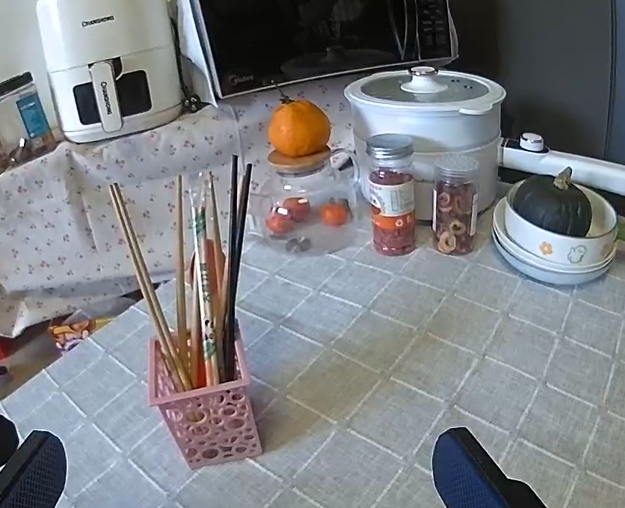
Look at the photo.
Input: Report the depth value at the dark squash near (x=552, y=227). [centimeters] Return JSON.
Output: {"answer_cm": 47.4}
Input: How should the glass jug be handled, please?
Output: Gently, keeping it upright
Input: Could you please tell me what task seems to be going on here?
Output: Possibly handling the chopsticks
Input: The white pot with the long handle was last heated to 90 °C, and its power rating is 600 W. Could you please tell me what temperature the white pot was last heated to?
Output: 90 °C
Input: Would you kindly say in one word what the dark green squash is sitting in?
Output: Bowl
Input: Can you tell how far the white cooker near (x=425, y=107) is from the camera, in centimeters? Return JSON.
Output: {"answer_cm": 53.9}
